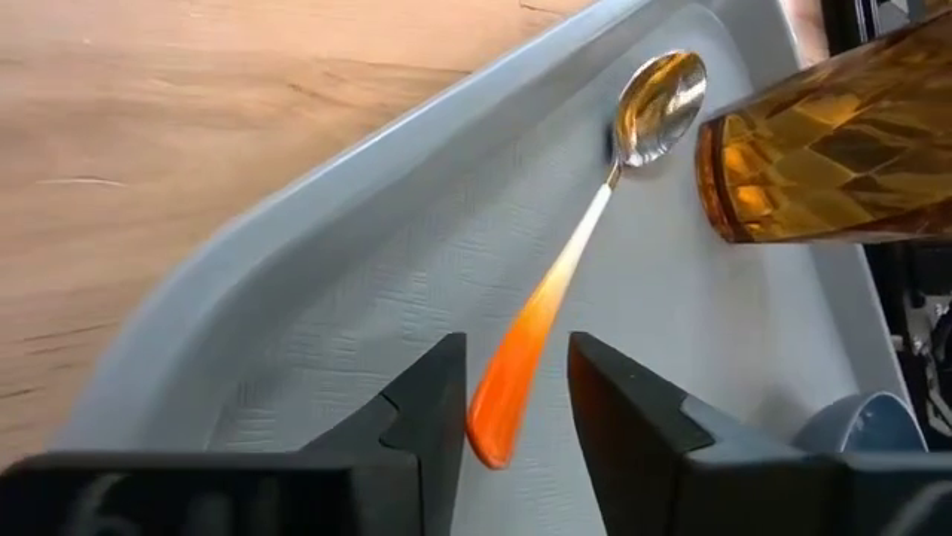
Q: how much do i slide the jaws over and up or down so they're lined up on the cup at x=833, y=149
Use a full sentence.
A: The lateral and vertical move bringing the gripper in line with the cup at x=833, y=149 is 11.8 centimeters right and 3.8 centimeters up.
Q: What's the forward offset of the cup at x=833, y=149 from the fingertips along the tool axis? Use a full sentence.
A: Depth-wise, along the approach, the cup at x=833, y=149 lies in front of the fingers by 8.2 centimeters.
